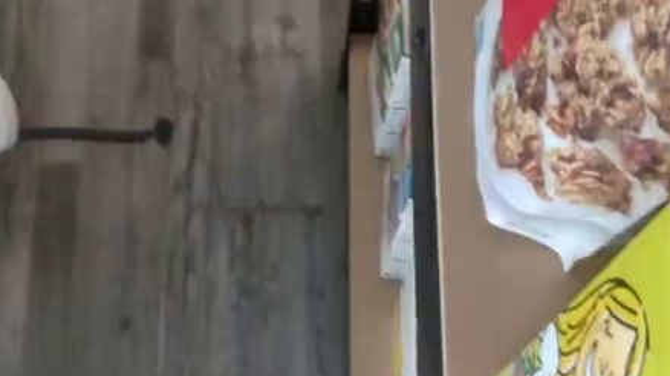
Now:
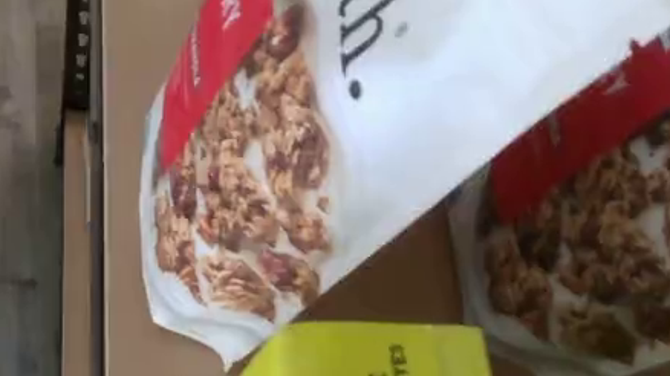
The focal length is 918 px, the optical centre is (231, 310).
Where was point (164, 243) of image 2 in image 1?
[505, 140]
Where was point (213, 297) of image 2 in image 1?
[560, 191]
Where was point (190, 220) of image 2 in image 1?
[538, 113]
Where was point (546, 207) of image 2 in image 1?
out of view
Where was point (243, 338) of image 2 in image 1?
[589, 234]
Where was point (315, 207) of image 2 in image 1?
out of view
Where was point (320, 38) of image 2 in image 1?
out of view
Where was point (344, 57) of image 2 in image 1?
out of view
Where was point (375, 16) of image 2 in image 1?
out of view
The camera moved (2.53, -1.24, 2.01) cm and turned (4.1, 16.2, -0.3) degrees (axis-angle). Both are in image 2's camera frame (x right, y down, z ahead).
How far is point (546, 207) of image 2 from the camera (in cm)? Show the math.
Match in image 1: out of view, so can't triangulate
Depth: about 32.9 cm
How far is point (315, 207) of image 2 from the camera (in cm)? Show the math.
Match in image 1: out of view, so can't triangulate
Depth: about 25.3 cm
